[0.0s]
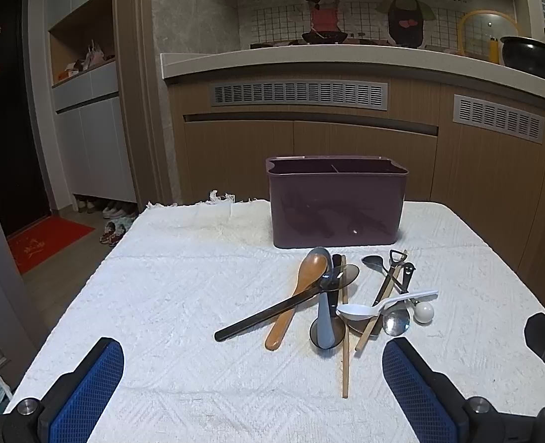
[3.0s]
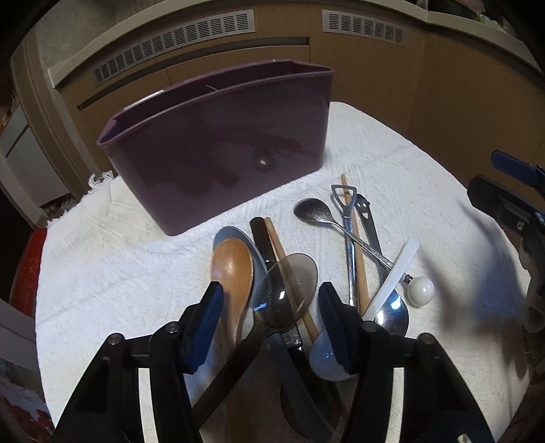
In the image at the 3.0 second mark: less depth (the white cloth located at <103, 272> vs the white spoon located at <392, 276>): The white spoon
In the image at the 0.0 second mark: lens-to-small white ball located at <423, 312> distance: 27 centimeters
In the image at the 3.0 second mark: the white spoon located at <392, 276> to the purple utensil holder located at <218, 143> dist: 15 centimeters
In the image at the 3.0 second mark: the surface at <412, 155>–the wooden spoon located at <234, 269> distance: 27 centimeters
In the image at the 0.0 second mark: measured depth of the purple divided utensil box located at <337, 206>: 39 centimeters
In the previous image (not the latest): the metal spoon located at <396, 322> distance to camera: 28 centimeters
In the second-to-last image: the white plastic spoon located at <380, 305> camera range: 28 centimeters
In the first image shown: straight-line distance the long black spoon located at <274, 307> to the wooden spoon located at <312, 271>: 7 centimeters
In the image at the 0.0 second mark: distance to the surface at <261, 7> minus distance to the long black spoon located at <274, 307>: 103 centimeters
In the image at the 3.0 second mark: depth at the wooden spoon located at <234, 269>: 13 centimeters
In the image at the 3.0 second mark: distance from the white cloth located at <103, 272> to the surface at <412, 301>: 27 centimeters
